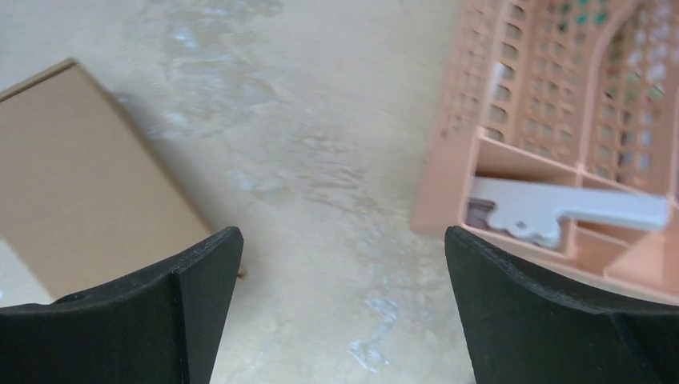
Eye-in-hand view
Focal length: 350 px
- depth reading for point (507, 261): 101mm
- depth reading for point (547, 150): 339mm
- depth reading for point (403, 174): 312mm
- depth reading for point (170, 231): 223mm
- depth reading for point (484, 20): 319mm
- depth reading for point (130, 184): 221mm
